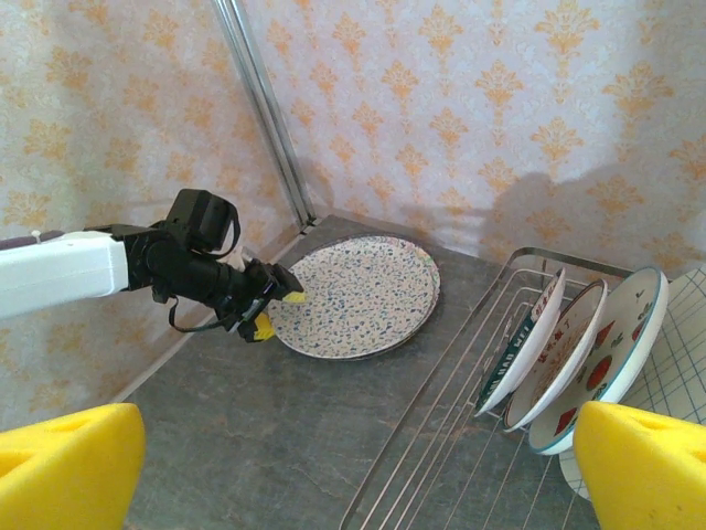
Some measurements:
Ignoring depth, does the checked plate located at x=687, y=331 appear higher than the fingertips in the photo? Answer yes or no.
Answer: Yes.
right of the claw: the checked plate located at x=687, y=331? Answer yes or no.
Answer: Yes.
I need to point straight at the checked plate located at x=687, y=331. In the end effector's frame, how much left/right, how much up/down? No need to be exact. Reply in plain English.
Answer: The in-plane displacement from the gripper axis to the checked plate located at x=687, y=331 amounts to 11 in to the right and 6 in down.
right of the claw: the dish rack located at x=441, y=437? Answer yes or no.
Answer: Yes.
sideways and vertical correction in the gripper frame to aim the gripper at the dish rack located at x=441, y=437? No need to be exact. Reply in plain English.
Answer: In gripper coordinates, pointing the fingers straight at the dish rack located at x=441, y=437 calls for a shift of 4 in to the right and 13 in down.
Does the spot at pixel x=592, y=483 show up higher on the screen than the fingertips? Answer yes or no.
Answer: No.
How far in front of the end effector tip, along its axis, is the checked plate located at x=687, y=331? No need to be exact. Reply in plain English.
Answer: In the pointing direction, the distance still to close between the jaws and the checked plate located at x=687, y=331 is 10 in.
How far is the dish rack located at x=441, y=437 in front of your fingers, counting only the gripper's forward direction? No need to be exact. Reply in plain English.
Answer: In the pointing direction, the distance still to close between the jaws and the dish rack located at x=441, y=437 is 11 in.
